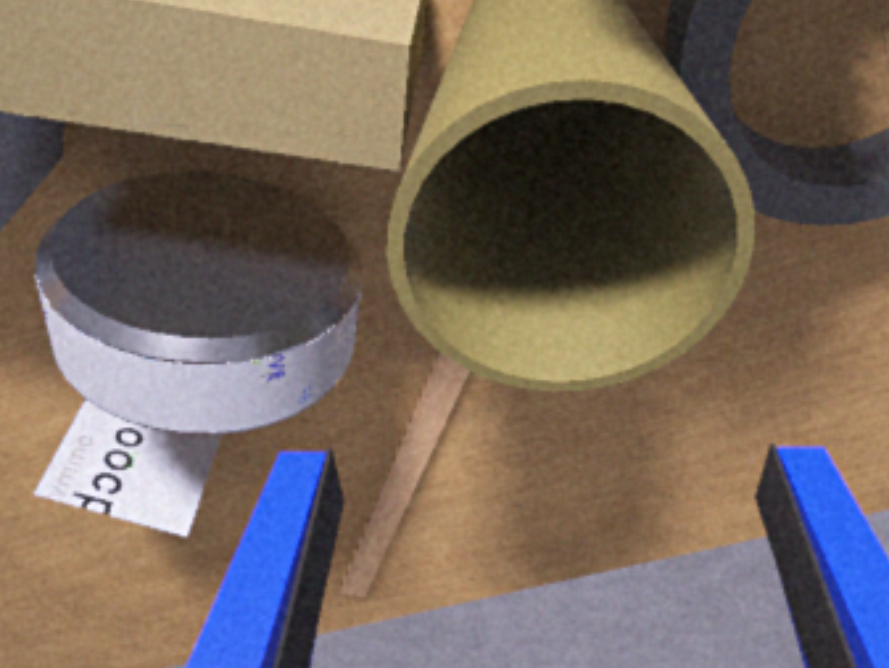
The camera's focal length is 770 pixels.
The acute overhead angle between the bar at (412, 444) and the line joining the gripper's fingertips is 68°.
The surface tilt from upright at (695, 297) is 6°.
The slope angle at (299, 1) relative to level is 90°.
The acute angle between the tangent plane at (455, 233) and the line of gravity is 6°.
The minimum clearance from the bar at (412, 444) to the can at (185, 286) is 0.045 metres.
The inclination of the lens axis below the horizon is 50°.
